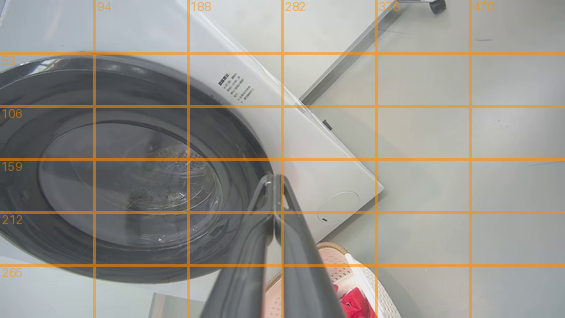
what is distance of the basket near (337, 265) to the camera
The camera is 45.9 cm from the basket near (337, 265).
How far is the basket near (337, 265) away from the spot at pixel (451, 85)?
Close to 57.0 cm.
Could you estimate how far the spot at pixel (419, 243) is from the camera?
Approximately 45.7 cm.
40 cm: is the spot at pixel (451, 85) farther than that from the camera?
Yep.
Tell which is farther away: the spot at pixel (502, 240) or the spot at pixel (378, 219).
That's the spot at pixel (378, 219).
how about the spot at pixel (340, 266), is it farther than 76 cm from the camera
Nope.
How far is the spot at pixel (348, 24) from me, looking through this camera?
Around 85.8 cm.
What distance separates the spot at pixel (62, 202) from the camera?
About 39.0 cm.
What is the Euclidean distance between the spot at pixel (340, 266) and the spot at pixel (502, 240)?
~28.8 cm
